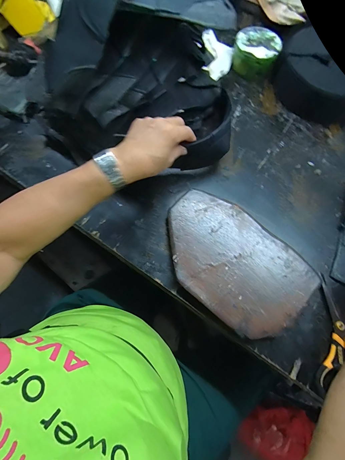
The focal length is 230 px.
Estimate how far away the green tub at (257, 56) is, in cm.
53.3
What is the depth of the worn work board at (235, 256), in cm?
38.7
